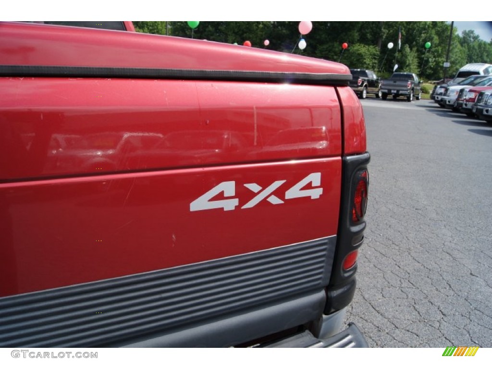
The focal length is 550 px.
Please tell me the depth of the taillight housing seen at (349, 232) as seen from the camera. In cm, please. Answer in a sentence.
The distance between the lens and the taillight housing seen at (349, 232) is 159.5 centimeters.
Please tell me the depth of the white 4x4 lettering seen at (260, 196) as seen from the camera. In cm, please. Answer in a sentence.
The distance between the lens and the white 4x4 lettering seen at (260, 196) is 142.9 centimeters.
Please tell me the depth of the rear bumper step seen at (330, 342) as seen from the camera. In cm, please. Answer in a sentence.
The distance between the lens and the rear bumper step seen at (330, 342) is 160.8 centimeters.
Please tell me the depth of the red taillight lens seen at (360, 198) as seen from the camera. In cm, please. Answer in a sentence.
The distance between the lens and the red taillight lens seen at (360, 198) is 158.7 centimeters.
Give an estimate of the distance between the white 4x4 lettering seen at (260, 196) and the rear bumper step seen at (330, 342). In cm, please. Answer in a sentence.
Measured point to point, the white 4x4 lettering seen at (260, 196) and the rear bumper step seen at (330, 342) are 50.9 centimeters apart.
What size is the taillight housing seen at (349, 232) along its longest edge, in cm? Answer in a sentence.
At full length, the taillight housing seen at (349, 232) measures close to 45.9 centimeters.
